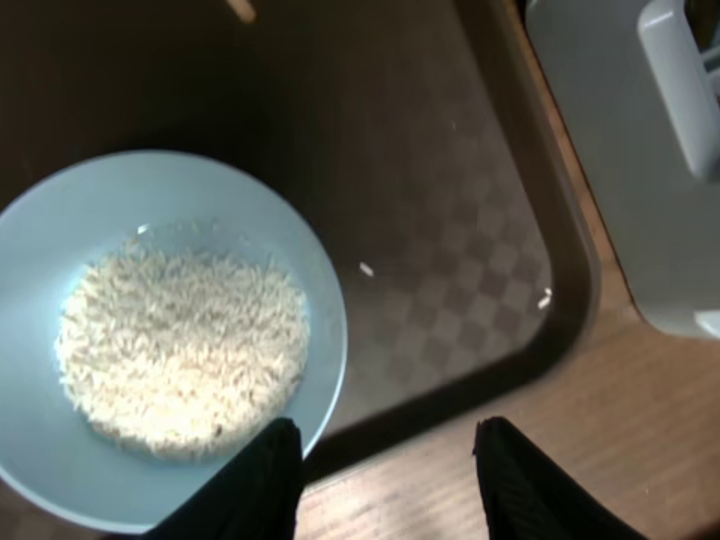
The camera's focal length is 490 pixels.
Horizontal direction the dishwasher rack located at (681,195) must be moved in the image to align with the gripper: left.
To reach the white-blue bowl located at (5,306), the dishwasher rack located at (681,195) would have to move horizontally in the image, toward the left.
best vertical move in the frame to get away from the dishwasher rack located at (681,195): down
